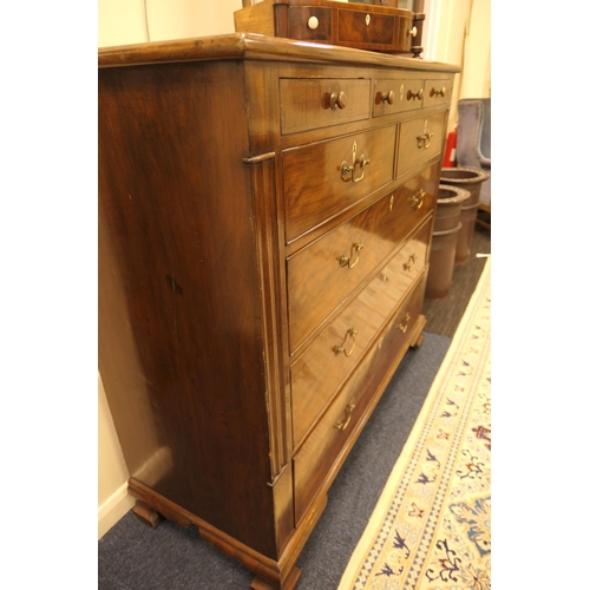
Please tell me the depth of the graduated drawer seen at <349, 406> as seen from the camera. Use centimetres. 181 centimeters
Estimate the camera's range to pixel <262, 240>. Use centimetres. 119 centimeters
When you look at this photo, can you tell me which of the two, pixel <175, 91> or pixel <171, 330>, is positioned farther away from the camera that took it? pixel <171, 330>
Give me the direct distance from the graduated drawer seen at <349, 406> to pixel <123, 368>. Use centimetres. 72 centimeters
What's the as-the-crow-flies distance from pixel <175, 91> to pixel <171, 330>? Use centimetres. 58 centimeters
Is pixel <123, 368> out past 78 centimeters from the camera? yes
